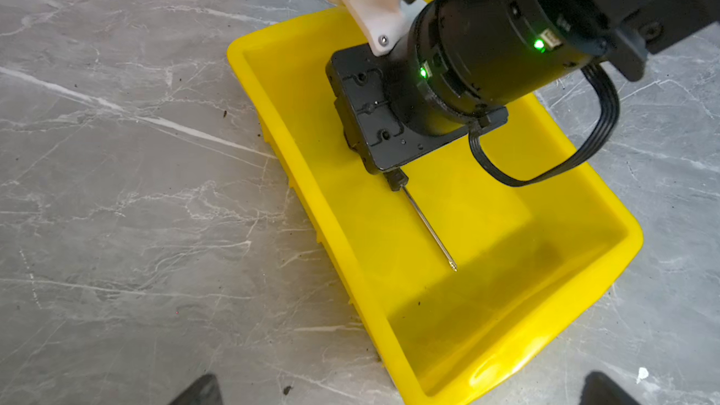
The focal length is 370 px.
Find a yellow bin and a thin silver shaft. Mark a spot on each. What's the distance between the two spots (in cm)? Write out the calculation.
Yellow bin: at (544, 243), depth ≈ 29.3 cm
Thin silver shaft: at (404, 185), depth ≈ 28.7 cm
Offset in the image plane ≈ 11.9 cm
Depth offset = 29.3 - 28.7 = 0.6 cm
Distance = √(offset in the image plane² + depth offset²) = √(11.9² + 0.6²) = 11.9 cm
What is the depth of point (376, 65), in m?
0.202
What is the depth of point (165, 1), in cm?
33.7
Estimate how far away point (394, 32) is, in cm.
18.9
